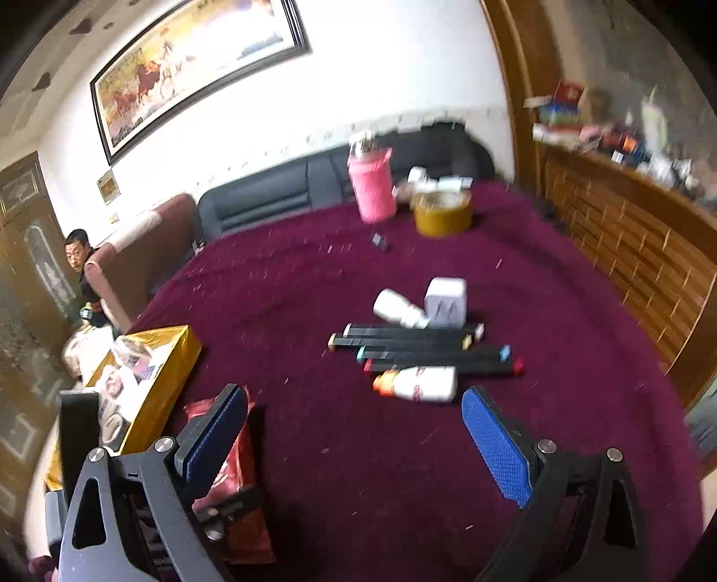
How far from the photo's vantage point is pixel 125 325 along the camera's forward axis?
1165 millimetres

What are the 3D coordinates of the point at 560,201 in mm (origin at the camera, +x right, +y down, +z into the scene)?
(914, -476, 893)

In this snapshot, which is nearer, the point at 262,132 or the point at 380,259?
the point at 380,259

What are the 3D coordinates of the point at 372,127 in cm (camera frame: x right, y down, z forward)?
(11.1, -111.9, 142.9)

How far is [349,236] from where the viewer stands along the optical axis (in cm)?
53.6

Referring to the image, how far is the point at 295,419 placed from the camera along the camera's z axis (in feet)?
0.798

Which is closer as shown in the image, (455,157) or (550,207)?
(550,207)

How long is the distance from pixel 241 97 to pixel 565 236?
75.26 inches

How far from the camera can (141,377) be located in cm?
30.0

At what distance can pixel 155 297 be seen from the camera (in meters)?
0.566

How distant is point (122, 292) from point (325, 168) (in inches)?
52.14

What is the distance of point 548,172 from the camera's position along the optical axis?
937 mm

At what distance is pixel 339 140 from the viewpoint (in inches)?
58.66

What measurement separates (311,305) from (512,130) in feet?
5.247

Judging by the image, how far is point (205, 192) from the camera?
61.88 inches

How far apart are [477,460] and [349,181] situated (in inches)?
58.77

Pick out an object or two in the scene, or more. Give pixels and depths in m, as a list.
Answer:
- white bottle (421, 383): 0.218 m
- tape roll (442, 212): 0.428 m
- pink flask (372, 188): 0.519 m
- dark sofa (269, 193): 1.464 m
